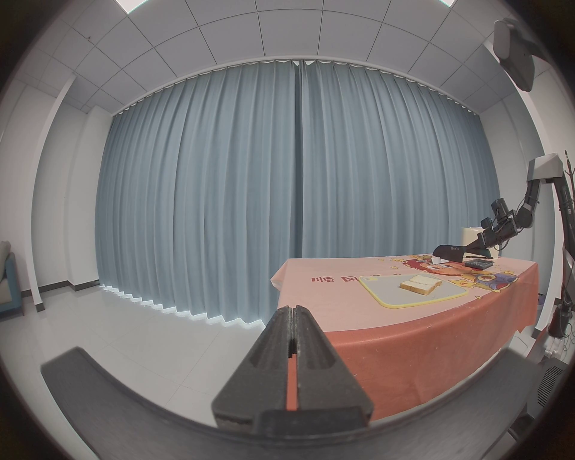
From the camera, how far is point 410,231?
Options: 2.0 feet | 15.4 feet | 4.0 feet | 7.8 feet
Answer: 4.0 feet
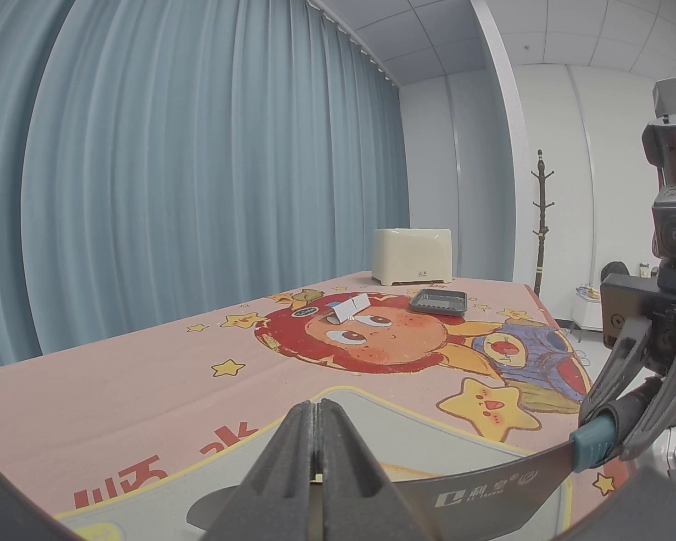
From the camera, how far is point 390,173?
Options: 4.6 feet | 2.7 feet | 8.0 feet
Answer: 8.0 feet
